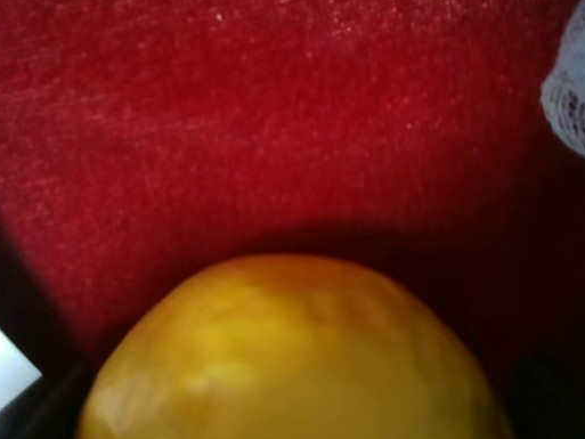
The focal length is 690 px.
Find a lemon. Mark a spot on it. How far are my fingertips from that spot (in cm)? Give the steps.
Where the fingertips would meet: at (307, 396), depth ≈ 12.4 cm
Lemon: at (293, 383), depth ≈ 8.2 cm
Ahead = object depth − fingertip depth = 8.2 − 12.4 = -4.2 cm
Right of the fingertips ≈ -0.3 cm
Down from the fingertips ≈ -1.2 cm
Straight-line distance = √(ahead² + right² + down²) = √((-4.2)² + (-0.3)² + (-1.2)²) = 4.4 cm
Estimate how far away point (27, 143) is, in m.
0.109
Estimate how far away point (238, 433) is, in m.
0.079
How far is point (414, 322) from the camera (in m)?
0.094
